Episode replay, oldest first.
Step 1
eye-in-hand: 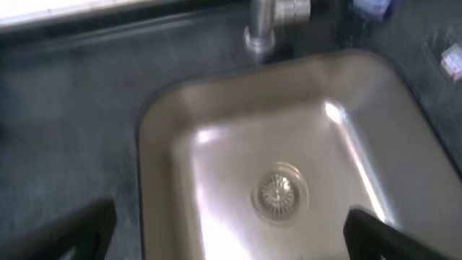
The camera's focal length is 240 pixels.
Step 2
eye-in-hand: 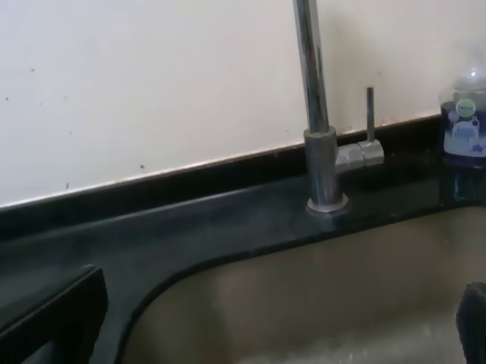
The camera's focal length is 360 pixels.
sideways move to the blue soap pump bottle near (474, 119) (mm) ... 179 right
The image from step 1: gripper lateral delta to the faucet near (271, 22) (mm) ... 35 right
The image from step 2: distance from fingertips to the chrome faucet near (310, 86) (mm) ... 256
